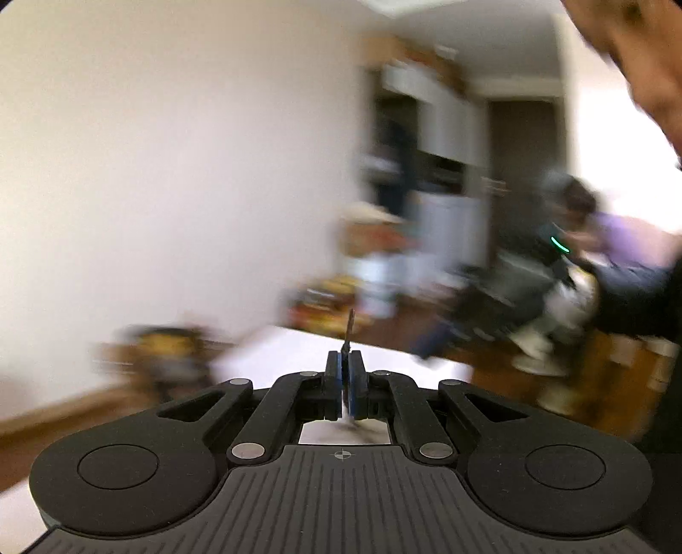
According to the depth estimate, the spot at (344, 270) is 2.27 m from the camera.
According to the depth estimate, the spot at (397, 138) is 2.26 m from the camera.
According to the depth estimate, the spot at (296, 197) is 1.87 m from the camera.
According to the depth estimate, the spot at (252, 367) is 0.51 m from the camera.
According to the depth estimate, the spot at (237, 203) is 1.61 m from the camera.
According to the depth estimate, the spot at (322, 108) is 1.85 m from the camera.
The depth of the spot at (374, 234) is 2.08 m.
